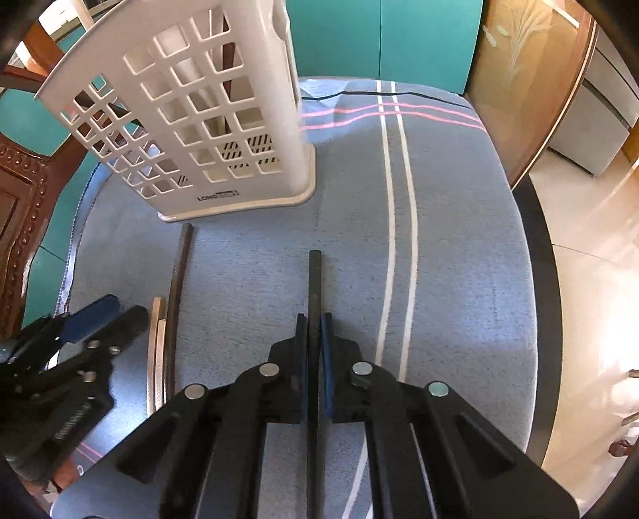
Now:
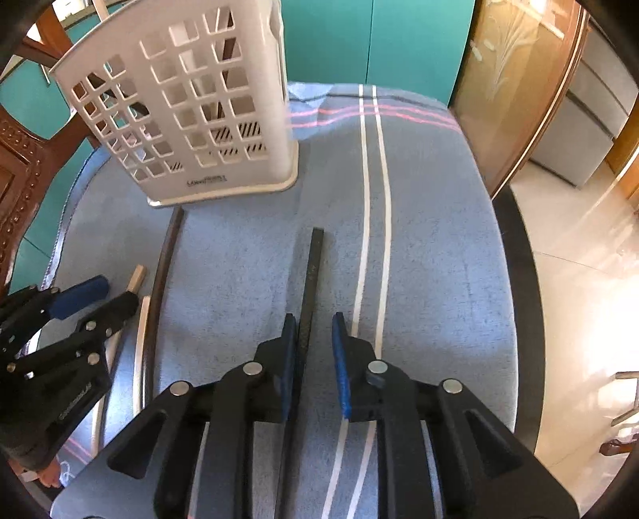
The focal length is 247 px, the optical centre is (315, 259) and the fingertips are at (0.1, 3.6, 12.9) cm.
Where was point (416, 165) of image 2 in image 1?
[441, 175]
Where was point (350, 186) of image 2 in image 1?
[372, 196]
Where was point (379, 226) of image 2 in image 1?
[405, 241]
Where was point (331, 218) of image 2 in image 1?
[353, 233]
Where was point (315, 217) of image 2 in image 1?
[336, 231]
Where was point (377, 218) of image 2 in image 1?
[403, 232]
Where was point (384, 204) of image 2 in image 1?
[410, 217]
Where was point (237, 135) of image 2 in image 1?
[247, 149]
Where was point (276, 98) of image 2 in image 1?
[287, 107]
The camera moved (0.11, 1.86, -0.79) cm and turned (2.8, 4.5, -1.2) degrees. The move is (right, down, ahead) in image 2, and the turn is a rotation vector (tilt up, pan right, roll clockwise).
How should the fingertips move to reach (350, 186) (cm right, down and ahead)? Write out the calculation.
Match in image 1: (372, 196)
Lens distortion: small
Without the rotation = (372, 196) rotated by (-2.8, -4.5, 1.2) degrees = (353, 211)
Shift in y = 211 - 186 = 25 px
Pixels from centre = 211 - 259 = -48 px
Depth = (focal length * move down - pixels from centre * move ahead) / shift = (247 * 1.86 - (-48) * (-0.79)) / 25 = (459.42 - 37.92) / 25 = 421.5 / 25 = 16.9 cm
Right of the camera: about 2.4 cm
Down from the camera: about -5.2 cm
Offset = (right, down, depth) - fingertips = (2.4, -5.2, 16.9) - (0.1, 3.6, 12.9) = (2.3, -8.8, 4.0) cm
Between the fingers? no
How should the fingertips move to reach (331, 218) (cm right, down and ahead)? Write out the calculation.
Match in image 1: (353, 233)
Lens distortion: small
Without the rotation = (353, 233) rotated by (-2.8, -4.5, 1.2) degrees = (334, 246)
Shift in y = 246 - 218 = 28 px
Pixels from centre = 246 - 259 = -13 px
Depth = (focal length * move down - pixels from centre * move ahead) / shift = (247 * 1.86 - (-13) * (-0.79)) / 28 = (459.42 - 10.27) / 28 = 449.15 / 28 = 16.0 cm
Right of the camera = (x - centre x) * depth / focal length = (331 - 315) * 16.0 / 247 = 1.0 cm
Down from the camera = (y - centre y) * depth / focal length = (218 - 259) * 16.0 / 247 = -2.7 cm
Offset = (right, down, depth) - fingertips = (1.0, -2.7, 16.0) - (0.1, 3.6, 12.9) = (0.9, -6.3, 3.1) cm
Between the fingers? no
